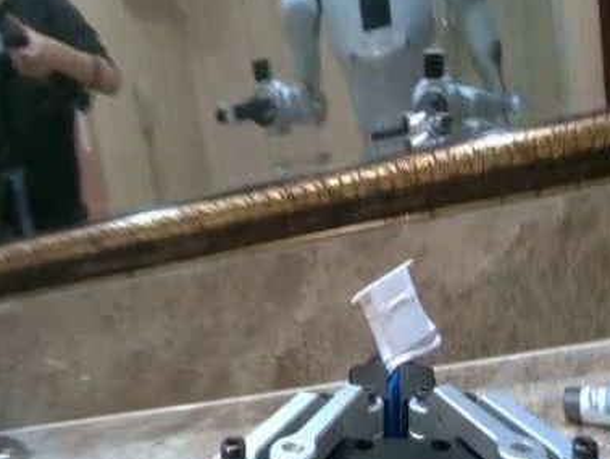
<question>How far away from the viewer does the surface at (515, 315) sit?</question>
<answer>520 mm</answer>
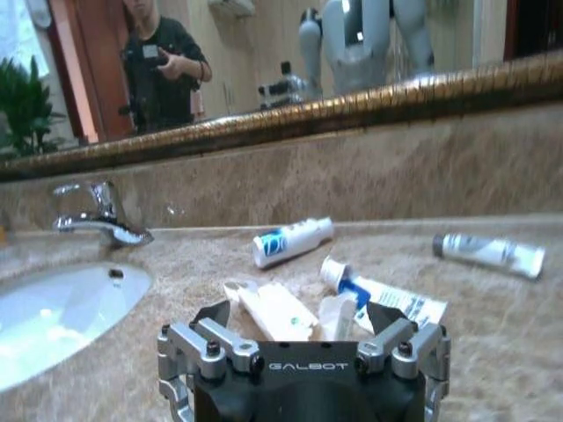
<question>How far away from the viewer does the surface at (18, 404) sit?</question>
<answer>295 mm</answer>
